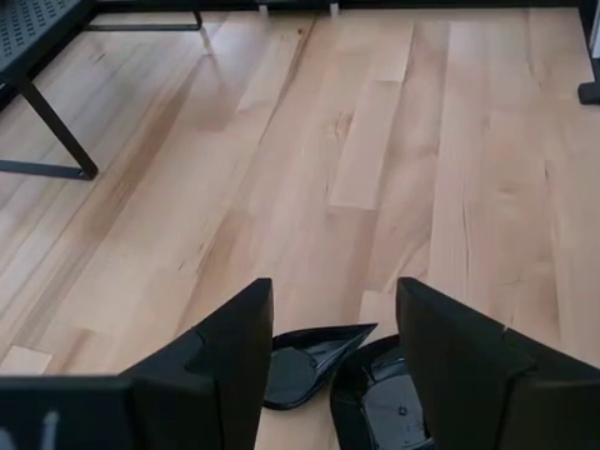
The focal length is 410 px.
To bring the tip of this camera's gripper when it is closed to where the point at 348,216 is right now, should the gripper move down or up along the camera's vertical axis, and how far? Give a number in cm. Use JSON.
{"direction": "up", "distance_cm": 2.7}

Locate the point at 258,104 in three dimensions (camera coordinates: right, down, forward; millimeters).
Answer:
(-49, -141, 476)

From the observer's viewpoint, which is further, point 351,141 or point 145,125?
point 145,125

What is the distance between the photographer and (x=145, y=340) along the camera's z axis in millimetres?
318

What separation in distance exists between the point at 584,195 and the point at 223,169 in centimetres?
33.2

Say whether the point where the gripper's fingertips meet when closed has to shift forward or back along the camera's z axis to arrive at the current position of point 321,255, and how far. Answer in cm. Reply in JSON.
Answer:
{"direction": "forward", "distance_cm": 23.2}

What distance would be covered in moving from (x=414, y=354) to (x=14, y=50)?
16.36 inches

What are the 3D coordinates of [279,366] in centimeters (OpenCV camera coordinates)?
(-1.5, 10.0, 28.3)

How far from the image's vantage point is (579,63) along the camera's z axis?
441 millimetres

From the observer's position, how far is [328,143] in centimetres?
42.2

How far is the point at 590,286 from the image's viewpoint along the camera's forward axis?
293mm

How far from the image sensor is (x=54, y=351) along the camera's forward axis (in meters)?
0.323

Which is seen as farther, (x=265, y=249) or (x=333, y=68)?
(x=333, y=68)

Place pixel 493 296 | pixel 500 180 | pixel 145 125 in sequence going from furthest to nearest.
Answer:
pixel 145 125, pixel 500 180, pixel 493 296

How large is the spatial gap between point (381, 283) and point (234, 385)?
0.263 meters

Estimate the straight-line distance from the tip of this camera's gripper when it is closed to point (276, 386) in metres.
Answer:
0.191

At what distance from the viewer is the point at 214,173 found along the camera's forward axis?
419 millimetres

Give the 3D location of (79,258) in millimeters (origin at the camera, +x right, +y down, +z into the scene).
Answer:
(-207, 31, 377)

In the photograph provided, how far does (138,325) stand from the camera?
32.7 centimetres

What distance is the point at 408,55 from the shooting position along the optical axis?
49.1 centimetres

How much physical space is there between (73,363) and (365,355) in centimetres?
22.8

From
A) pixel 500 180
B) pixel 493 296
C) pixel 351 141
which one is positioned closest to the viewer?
pixel 493 296

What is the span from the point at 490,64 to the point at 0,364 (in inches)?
22.23

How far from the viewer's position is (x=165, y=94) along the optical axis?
0.518 m

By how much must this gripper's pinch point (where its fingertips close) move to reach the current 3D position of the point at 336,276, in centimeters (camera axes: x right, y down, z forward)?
(1.9, 2.2, 21.9)

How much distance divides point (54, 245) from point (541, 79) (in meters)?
0.532

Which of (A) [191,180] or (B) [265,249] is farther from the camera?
(A) [191,180]
